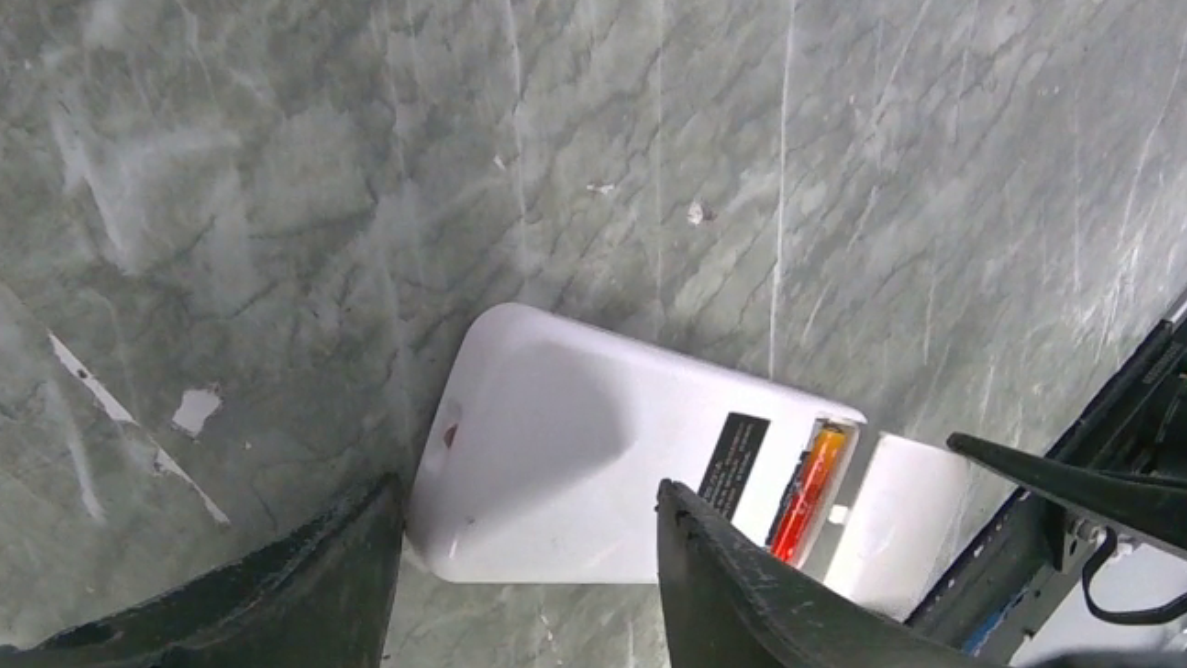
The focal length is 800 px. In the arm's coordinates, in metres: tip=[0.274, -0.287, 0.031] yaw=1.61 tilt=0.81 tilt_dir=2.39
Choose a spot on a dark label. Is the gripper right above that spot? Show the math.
Dark label: at (725, 478)
Going straight down, the gripper lands at: (511, 484)
Error right in the picture ≈ 0.057 m
Error up in the picture ≈ -0.013 m
Picture right, in the arm's axes = (cos(yaw), sin(yaw)) = (cos(1.61), sin(1.61)) = (-0.039, 0.999)
Picture up, in the arm's axes = (-sin(yaw), cos(yaw)) = (-0.999, -0.039)
Move = error right × picture right + error up × picture up = 0.057 × (-0.039, 0.999) + (-0.013) × (-0.999, -0.039) = (0.011, 0.057) m
New position = tip + move = (0.274, -0.287) + (0.011, 0.057) = (0.285, -0.230) m
Distance to move = √(0.011² + 0.057²) = 0.058 m
Lined up (within 0.02 m)? 0.058 ≥ 0.02, so no
